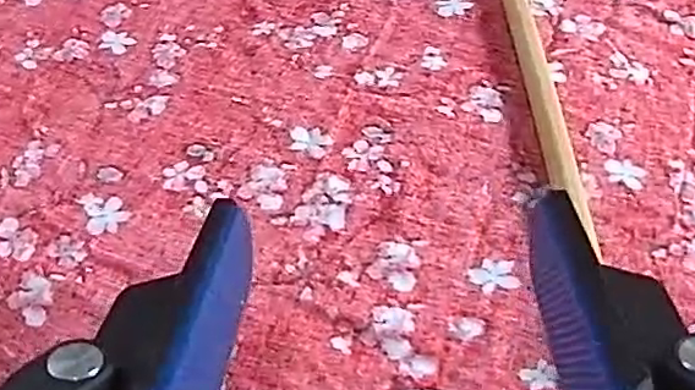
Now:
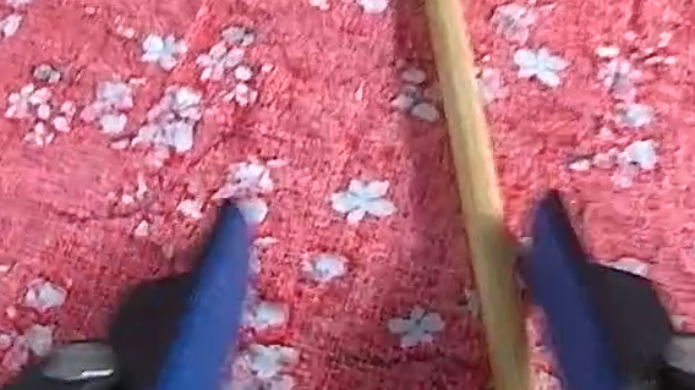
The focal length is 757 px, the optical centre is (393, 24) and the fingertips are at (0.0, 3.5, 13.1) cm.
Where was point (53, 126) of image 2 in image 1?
[211, 200]
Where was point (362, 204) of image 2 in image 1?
[493, 278]
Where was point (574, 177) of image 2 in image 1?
[655, 262]
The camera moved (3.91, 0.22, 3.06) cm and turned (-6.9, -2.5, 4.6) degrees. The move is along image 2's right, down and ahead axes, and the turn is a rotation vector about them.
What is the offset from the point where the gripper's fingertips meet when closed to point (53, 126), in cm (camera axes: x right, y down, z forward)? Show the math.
Same point in image 1: (211, 200)
Lens distortion: too large to triangulate
Depth by eye ≈ 14.7 cm
Right of the camera ≈ -7.2 cm
Down from the camera ≈ 2.2 cm
Offset = (right, down, depth) - fingertips = (-7.2, 2.2, 14.7) - (0.0, 3.5, 13.1) = (-7.2, -1.3, 1.6) cm
Would closing now pinch that exact spot? no
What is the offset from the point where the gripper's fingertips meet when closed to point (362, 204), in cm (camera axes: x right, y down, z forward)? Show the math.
Same point in image 1: (493, 278)
Lens distortion: small
Without the rotation = (493, 278) rotated by (6.9, 2.5, -4.6) degrees = (539, 172)
Parallax in x = 539 - 362 = 177 px
Pixels from centre = 539 - 393 = 146 px
Depth = (focal length · move right - pixels from centre · move ahead) / parallax = (757 · 3.91 - 146 · 3.06) / 177 = (2959.87 - 446.76) / 177 = 2513.11 / 177 = 14.2 cm
Right of the camera = (x - centre x) · depth / focal length = (362 - 393) · 14.2 / 757 = -0.6 cm
Down from the camera = (y - centre y) · depth / focal length = (204 - 24) · 14.2 / 757 = 3.4 cm
Offset = (right, down, depth) - fingertips = (-0.6, 3.4, 14.2) - (0.0, 3.5, 13.1) = (-0.6, -0.1, 1.1) cm
Would closing now pinch that exact spot? maybe
